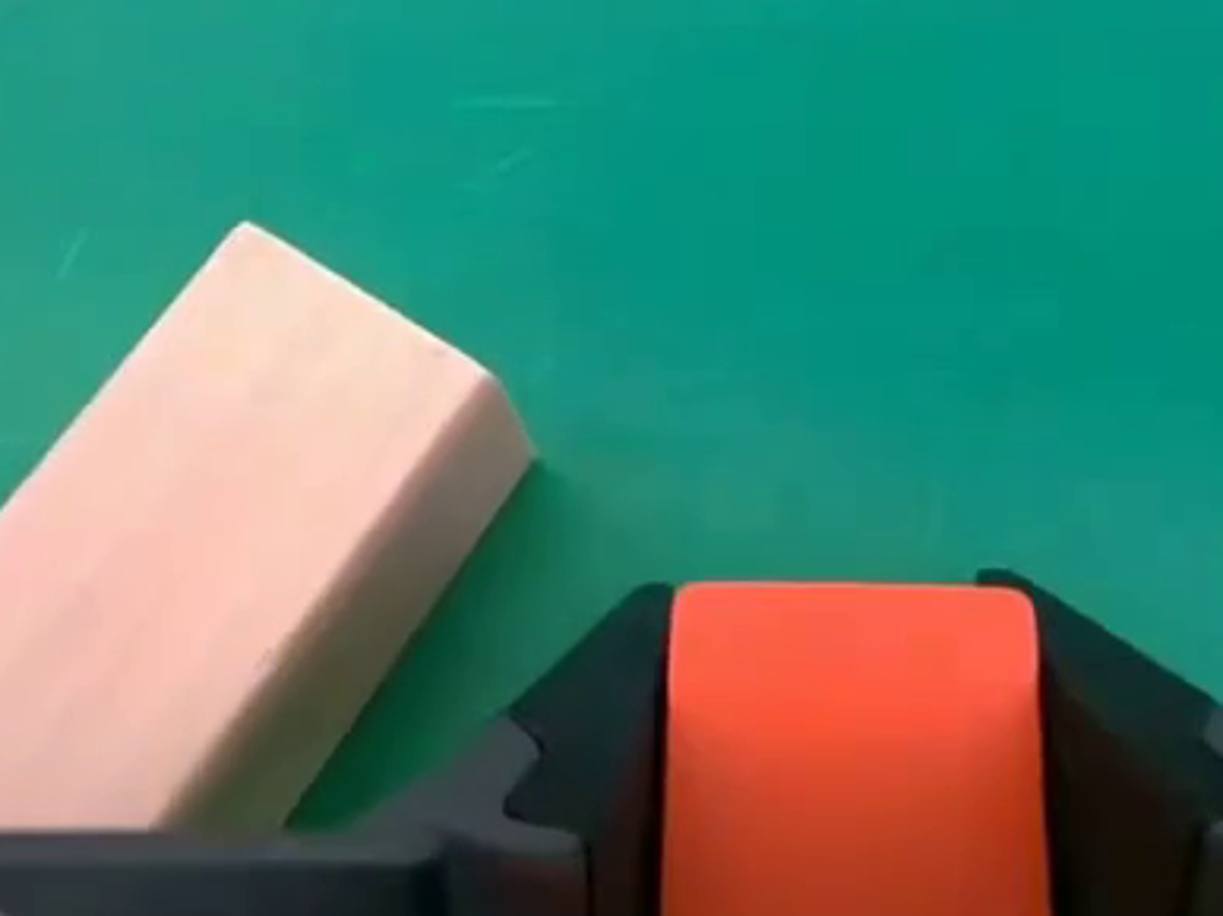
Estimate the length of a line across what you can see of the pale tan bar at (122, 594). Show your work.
True size ≈ 3.6 cm
Opposite edges: (10, 500), (322, 762)
Size in pixels = √((322 − 10)² + (762 − 500)²) = 407 px
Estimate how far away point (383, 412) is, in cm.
8.7
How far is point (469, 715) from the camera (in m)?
0.106
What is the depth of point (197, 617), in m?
0.081
